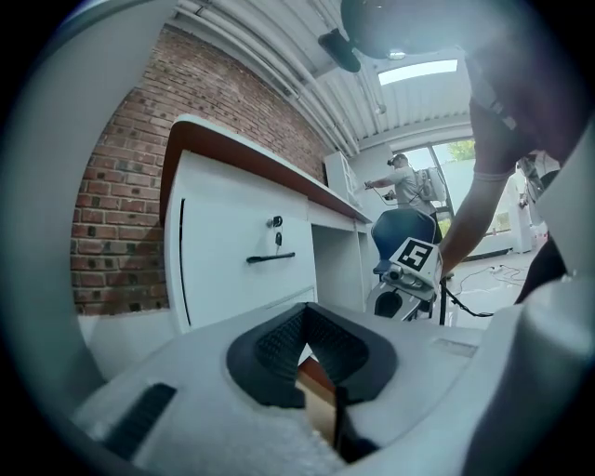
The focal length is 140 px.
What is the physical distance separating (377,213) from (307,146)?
1.935m

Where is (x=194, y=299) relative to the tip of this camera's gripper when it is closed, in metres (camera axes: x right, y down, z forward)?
(-0.153, 0.032, 0.046)

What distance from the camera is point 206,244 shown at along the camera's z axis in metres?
0.181

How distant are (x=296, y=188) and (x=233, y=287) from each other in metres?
0.283

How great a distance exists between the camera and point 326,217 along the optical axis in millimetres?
561

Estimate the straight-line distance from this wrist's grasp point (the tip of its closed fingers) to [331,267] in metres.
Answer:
0.824

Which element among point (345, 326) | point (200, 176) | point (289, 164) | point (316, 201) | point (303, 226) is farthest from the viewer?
point (316, 201)

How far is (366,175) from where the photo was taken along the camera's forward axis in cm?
280.6

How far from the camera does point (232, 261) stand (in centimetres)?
21.0

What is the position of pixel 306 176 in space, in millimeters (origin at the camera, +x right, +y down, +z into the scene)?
(13, -144, 316)

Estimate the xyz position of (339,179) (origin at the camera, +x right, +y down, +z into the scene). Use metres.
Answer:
(0.553, -0.815, 1.871)

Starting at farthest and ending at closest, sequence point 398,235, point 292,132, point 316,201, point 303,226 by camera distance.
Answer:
point 292,132, point 398,235, point 316,201, point 303,226

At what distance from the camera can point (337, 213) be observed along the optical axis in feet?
2.148

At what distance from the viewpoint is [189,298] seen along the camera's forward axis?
0.493 feet

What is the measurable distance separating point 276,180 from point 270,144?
108.5cm

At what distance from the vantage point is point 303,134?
5.515ft

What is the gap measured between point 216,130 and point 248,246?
187mm

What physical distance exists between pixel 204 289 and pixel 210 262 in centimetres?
4.0

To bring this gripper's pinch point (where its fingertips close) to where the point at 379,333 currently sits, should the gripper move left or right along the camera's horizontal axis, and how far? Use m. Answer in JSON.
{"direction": "right", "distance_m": 0.034}

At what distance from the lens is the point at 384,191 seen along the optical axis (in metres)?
2.602

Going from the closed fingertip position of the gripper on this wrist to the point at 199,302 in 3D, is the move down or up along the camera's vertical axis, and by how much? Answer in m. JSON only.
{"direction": "down", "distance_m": 0.038}

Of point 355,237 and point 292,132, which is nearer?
point 355,237

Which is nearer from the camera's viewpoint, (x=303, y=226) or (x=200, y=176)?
(x=200, y=176)

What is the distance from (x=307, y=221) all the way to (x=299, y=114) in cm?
219.5

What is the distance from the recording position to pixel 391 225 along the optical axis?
97.4 cm

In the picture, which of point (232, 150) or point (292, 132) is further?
point (292, 132)

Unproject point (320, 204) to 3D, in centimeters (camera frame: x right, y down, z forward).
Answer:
(7.5, -12.4, 52.6)
